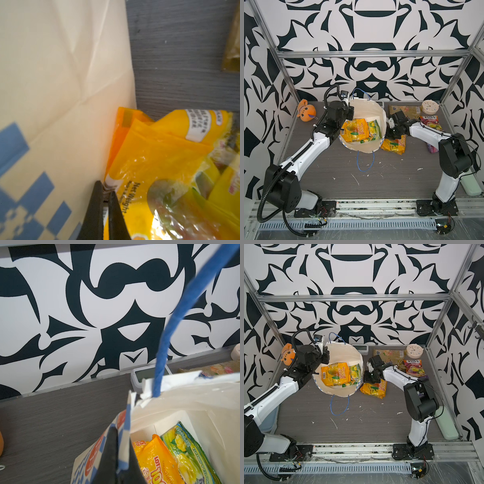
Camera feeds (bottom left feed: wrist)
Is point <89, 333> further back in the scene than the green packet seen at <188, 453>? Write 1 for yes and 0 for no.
1
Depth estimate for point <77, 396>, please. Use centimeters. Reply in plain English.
The estimated depth of point <77, 396> from the camera is 46.5 cm.
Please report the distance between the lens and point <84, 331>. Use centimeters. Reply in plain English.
From where the picture was taken, point <84, 331> is about 42.6 cm away.
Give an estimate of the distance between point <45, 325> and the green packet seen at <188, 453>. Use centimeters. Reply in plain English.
The direct distance between point <45, 325> and the green packet seen at <188, 453> works out to 45.5 cm.
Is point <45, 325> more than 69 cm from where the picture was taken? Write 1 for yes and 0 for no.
0
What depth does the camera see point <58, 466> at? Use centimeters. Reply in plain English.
In this image, the depth of point <58, 466> is roughly 32.9 cm.
